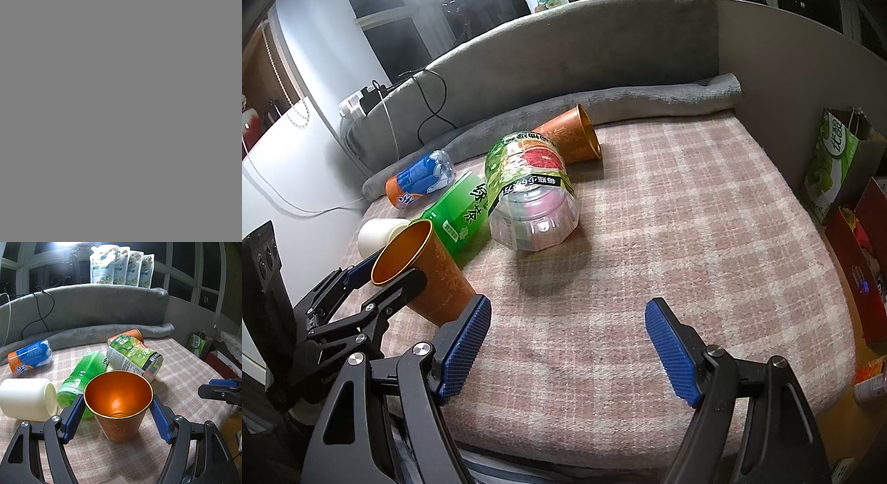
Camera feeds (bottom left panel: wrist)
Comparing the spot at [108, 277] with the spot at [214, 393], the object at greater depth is the spot at [108, 277].
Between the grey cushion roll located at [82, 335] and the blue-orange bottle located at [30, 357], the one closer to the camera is the blue-orange bottle.
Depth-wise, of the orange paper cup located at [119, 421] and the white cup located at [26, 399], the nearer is the orange paper cup.
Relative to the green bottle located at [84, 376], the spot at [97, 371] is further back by 2.6 centimeters.
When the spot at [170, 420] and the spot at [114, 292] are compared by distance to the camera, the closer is the spot at [170, 420].
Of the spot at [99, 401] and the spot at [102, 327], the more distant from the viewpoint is the spot at [102, 327].
